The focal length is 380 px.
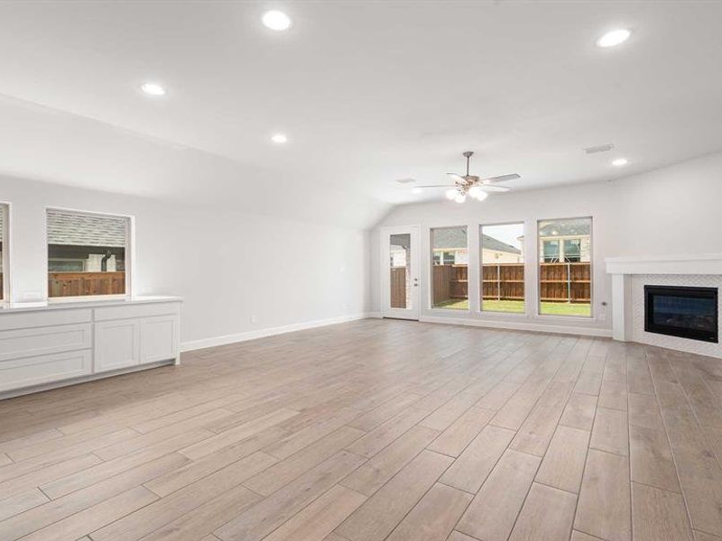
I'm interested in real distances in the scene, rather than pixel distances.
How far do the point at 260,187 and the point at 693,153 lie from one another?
622cm

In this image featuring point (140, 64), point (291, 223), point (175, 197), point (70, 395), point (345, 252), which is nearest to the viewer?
point (140, 64)

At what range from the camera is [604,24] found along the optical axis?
243cm

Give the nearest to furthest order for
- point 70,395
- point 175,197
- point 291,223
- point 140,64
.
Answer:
point 140,64 < point 70,395 < point 175,197 < point 291,223

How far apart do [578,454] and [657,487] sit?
42cm

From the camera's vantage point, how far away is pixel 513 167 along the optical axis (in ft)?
18.7

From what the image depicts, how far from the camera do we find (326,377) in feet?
13.7

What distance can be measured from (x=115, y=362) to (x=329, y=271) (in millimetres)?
4860

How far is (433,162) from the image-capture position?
543cm

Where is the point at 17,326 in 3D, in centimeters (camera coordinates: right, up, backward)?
(-327, -53, -346)

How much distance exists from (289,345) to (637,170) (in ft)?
20.3

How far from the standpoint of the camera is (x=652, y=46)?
8.79ft

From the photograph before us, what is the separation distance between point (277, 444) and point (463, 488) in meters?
1.22

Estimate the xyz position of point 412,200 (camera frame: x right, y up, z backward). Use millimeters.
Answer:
(1136, 1562, -8424)

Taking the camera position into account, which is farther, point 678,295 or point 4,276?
point 678,295

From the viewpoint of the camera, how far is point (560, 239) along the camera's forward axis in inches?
303

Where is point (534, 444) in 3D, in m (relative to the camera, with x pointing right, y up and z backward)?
(1.16, -1.17, -2.56)

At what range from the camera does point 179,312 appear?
4827 millimetres

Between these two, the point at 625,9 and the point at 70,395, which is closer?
the point at 625,9

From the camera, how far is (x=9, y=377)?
3410 mm

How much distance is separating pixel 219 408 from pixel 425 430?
1759mm

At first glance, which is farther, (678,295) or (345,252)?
(345,252)

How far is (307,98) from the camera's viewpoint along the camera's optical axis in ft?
11.1
